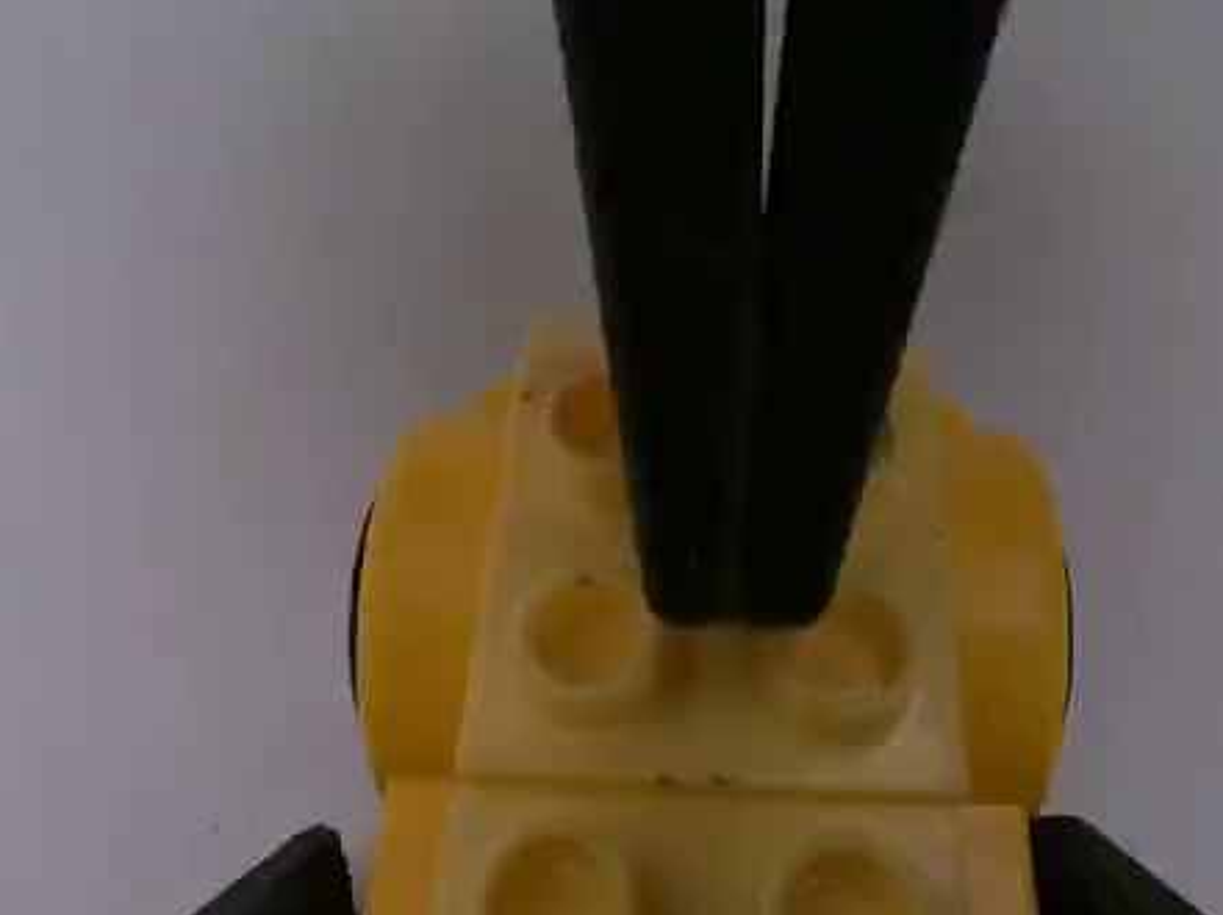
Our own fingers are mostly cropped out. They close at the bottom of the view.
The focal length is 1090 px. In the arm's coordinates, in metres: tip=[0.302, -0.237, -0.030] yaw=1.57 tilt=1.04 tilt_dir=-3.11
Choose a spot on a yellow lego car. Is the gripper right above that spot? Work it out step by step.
Yellow lego car: pixel (697, 744)
Going straight down, the gripper lands at: (692, 883)
Error right in the image ~ 0.002 m
Error up in the image ~ -0.001 m
Image right, in the arm's axes = (cos(yaw), sin(yaw)) = (cos(1.57), sin(1.57)) = (0.001, 1.000)
Image up, in the arm's axes = (-sin(yaw), cos(yaw)) = (-1.000, 0.001)
Move = error right * image right + error up * image up = 0.002 * (0.001, 1.000) + (-0.001) * (-1.000, 0.001) = (0.001, 0.002) m
Goal = tip + move = (0.302, -0.237) + (0.001, 0.002) = (0.303, -0.235) m
Distance to move = sqrt(0.001**2 + 0.002**2) = 0.002 m
Lined up (within 0.02 m)? 0.002 < 0.02, so yes
